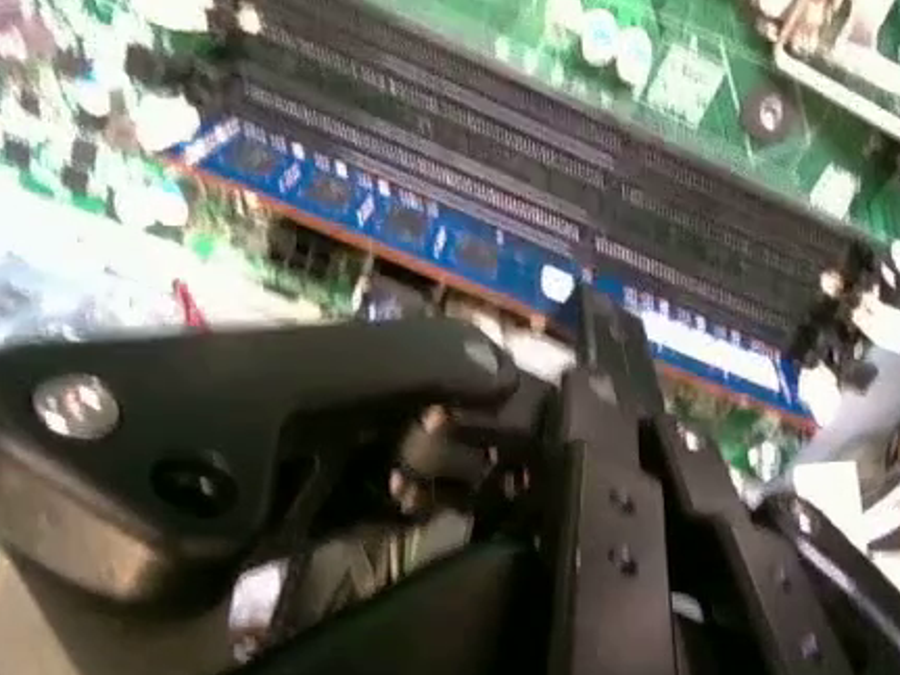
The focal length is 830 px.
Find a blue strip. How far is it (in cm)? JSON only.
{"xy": [510, 266], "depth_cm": 16.6}
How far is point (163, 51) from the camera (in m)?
0.148
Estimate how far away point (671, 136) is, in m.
0.169
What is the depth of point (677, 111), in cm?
16.6
